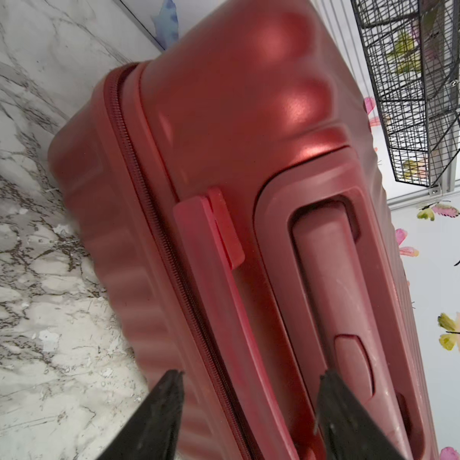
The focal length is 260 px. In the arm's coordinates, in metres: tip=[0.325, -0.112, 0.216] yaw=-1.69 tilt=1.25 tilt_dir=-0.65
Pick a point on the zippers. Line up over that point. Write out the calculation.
Zippers: pixel (151, 207)
Spot straight below the gripper: (25, 381)
Error right in the image ≈ -0.017 m (measured in the arm's xy plane; from this camera angle, the point appears right of the landing spot)
Error up in the image ≈ 0.082 m
Image right, in the arm's axes = (cos(yaw), sin(yaw)) = (cos(-1.69), sin(-1.69)) = (-0.119, -0.993)
Image up, in the arm's axes = (-sin(yaw), cos(yaw)) = (0.993, -0.119)
Move = error right · image right + error up · image up = -0.017 · (-0.119, -0.993) + 0.082 · (0.993, -0.119) = (0.083, 0.007) m
Goal = tip + move = (0.325, -0.112) + (0.083, 0.007) = (0.408, -0.105) m
Length of the move = √(0.083² + 0.007²) = 0.083 m
Lined up before the move (within 0.02 m)? 0.083 ≥ 0.02, so no
